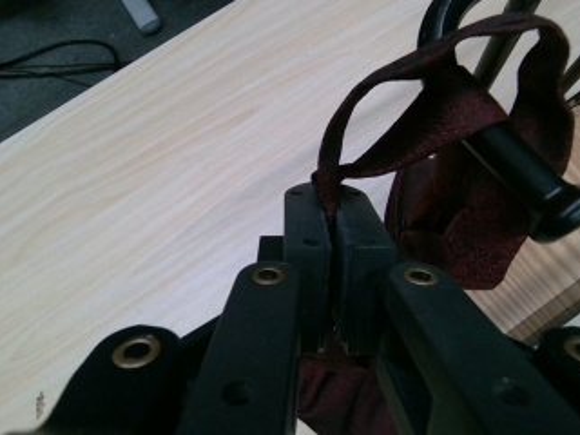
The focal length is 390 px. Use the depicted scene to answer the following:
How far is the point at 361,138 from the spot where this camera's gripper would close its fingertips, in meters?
0.195

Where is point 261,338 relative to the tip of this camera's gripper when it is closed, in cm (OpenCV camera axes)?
(-1.6, 1.6, -5.1)

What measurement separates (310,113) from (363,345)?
24.5 centimetres

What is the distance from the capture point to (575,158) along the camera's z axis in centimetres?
25.2

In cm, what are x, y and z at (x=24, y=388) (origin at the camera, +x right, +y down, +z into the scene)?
(-17.7, 11.4, 26.2)

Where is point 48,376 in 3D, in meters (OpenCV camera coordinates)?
(-0.162, 0.106, 0.263)

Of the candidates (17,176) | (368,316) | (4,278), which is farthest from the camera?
(17,176)

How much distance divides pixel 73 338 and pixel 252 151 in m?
0.182

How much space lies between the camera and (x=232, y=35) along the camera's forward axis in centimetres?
34.6

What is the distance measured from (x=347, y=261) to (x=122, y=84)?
331 mm

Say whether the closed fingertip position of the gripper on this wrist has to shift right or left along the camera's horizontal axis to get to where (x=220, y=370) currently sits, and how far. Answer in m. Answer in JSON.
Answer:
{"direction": "left", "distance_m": 0.021}

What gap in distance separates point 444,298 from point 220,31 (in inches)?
13.58

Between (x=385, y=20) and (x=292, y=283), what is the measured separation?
31.9 centimetres

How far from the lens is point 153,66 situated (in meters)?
0.347

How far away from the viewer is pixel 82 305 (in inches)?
10.92

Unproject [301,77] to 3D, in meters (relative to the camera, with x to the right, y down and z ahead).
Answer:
(0.010, -0.114, 0.319)

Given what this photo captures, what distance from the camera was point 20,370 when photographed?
26.7 cm

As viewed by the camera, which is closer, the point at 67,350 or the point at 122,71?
the point at 67,350

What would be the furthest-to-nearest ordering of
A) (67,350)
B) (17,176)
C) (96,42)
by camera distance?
(96,42)
(17,176)
(67,350)

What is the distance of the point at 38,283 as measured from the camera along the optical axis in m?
0.288

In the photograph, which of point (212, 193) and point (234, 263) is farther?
point (212, 193)

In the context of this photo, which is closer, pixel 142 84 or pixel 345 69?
pixel 345 69

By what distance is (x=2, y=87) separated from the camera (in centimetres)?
123.4

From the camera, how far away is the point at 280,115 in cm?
30.9

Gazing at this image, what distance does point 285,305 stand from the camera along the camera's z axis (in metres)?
0.068

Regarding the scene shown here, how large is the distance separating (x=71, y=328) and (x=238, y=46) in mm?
258

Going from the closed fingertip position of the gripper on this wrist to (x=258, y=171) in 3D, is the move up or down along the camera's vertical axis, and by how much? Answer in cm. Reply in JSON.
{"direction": "up", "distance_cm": 3.6}
